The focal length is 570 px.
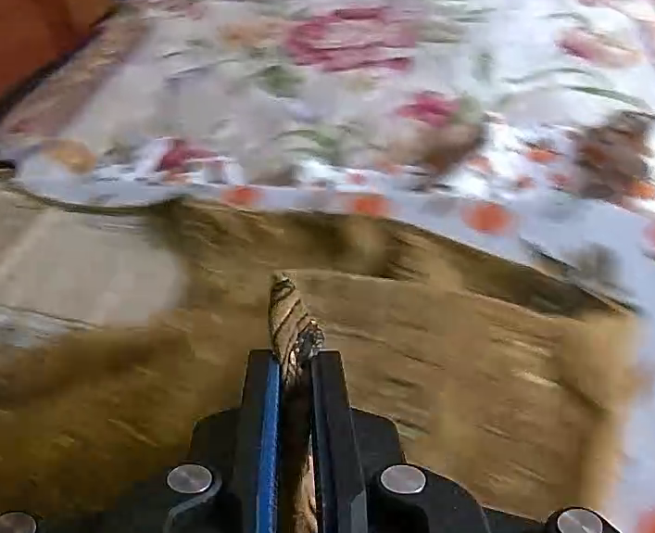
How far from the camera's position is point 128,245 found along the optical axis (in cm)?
30.7

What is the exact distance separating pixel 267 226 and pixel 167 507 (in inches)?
8.30

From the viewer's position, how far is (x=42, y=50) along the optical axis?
3.599 ft

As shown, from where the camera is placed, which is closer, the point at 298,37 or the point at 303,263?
the point at 303,263

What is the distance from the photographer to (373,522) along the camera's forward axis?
76 millimetres

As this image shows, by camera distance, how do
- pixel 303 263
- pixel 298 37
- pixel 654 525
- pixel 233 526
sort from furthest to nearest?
1. pixel 298 37
2. pixel 303 263
3. pixel 654 525
4. pixel 233 526

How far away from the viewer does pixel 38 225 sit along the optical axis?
1.091ft

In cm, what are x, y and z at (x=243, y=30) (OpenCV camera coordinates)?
(-16.7, -47.3, 108.3)

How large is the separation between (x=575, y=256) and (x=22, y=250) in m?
0.308

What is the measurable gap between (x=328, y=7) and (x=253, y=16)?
15.9cm

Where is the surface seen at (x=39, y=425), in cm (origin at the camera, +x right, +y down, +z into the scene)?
(-11.3, 6.5, 20.3)

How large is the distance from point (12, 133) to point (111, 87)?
0.205 meters

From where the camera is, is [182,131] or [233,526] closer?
[233,526]

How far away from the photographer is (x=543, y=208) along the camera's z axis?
28.2cm

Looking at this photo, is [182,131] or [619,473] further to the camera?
[182,131]

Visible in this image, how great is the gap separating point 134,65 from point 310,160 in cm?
48.6

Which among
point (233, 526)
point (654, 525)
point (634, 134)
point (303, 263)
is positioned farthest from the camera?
point (634, 134)

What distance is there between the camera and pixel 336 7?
1.093 metres

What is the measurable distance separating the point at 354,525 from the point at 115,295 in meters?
0.239

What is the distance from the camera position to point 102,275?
294mm

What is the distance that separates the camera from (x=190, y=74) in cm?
98.2

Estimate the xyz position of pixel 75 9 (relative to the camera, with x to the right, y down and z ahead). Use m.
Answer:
(-0.594, -0.602, 1.174)

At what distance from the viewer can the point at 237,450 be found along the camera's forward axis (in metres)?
0.088
